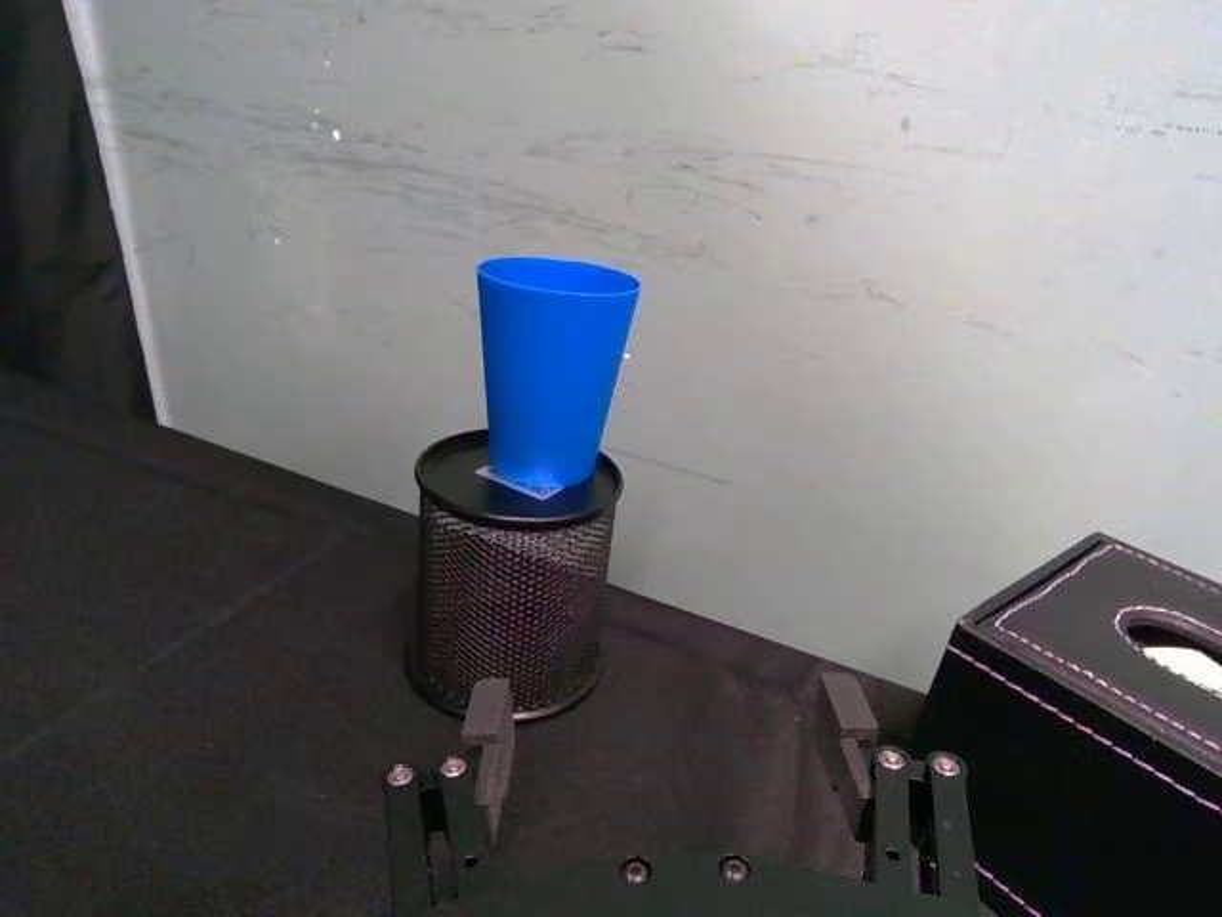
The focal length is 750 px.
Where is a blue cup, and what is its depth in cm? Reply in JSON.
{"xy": [552, 373], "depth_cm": 27.5}
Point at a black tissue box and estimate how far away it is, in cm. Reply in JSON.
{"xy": [1089, 707], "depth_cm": 21.9}
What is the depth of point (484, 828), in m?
0.13
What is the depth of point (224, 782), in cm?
26.8
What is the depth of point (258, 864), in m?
0.24
